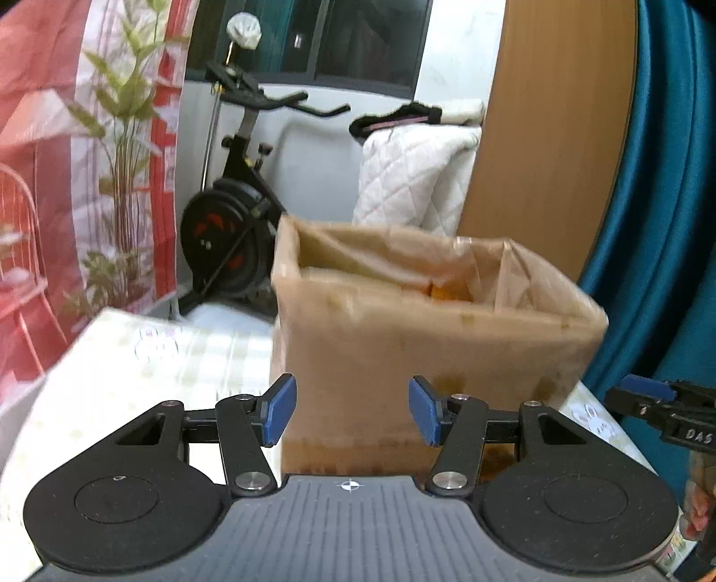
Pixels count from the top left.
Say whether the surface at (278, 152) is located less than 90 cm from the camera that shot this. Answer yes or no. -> No
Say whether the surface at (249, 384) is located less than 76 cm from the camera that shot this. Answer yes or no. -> Yes
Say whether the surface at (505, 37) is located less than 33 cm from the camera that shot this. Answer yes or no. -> No
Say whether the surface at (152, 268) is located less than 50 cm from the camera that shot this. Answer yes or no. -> No
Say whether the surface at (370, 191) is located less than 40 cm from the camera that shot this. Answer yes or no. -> No
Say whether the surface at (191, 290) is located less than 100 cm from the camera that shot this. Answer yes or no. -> No
